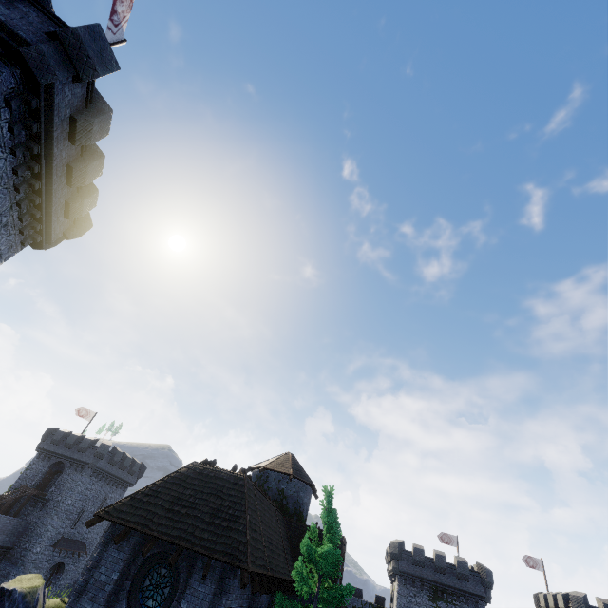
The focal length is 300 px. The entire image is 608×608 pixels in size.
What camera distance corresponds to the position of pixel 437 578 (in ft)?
122

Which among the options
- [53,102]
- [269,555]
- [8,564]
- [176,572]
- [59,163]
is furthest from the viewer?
[8,564]

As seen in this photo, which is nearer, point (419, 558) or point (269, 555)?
point (269, 555)

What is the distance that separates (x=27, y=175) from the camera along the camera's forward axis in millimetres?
12523

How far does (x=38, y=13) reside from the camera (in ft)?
33.0

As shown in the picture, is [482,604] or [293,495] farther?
[482,604]

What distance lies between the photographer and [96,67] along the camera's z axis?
35.4ft

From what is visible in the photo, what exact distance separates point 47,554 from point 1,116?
50.3 m

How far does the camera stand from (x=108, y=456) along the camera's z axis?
43.5 meters

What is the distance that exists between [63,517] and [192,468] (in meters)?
38.6

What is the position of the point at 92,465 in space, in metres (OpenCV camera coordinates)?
(-28.77, 21.92, 41.38)

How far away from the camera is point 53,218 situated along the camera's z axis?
15391 mm

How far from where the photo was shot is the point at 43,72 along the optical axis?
380 inches

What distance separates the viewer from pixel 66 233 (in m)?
17.2

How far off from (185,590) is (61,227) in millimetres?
18062

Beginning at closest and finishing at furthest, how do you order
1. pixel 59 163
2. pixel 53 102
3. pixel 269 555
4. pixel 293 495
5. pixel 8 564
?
pixel 53 102 → pixel 59 163 → pixel 269 555 → pixel 293 495 → pixel 8 564

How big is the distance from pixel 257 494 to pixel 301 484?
9.61 meters

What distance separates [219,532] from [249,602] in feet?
12.3

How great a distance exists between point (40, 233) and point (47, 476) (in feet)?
144

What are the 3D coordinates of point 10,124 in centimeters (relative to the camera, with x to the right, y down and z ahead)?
(-987, -603, 1023)

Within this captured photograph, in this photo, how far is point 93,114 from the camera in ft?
40.4

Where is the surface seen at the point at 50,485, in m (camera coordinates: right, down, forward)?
(-37.01, 26.59, 44.44)

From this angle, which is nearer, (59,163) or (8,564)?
(59,163)
